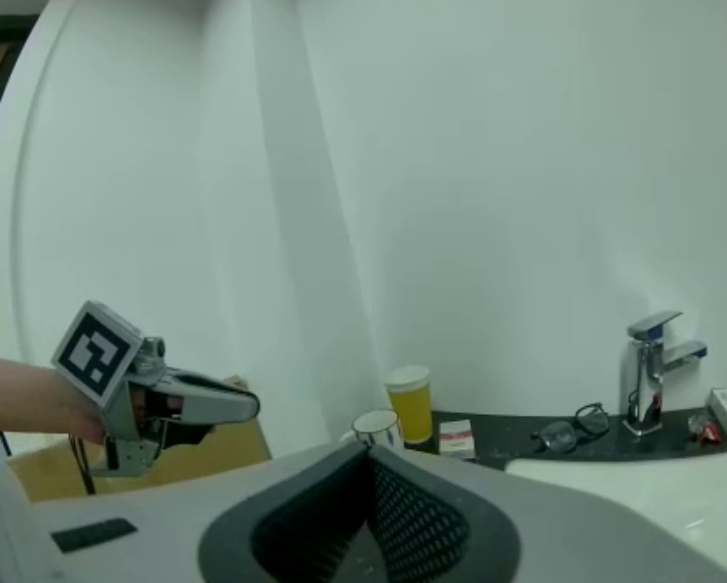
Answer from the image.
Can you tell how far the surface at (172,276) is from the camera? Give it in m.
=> 0.611 metres
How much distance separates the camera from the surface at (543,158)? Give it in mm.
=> 373 millimetres
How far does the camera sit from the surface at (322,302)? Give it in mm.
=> 552 millimetres
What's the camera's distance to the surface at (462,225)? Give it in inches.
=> 18.7 inches
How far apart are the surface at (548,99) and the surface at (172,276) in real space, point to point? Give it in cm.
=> 89.7 centimetres
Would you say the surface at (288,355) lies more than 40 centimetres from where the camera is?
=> yes
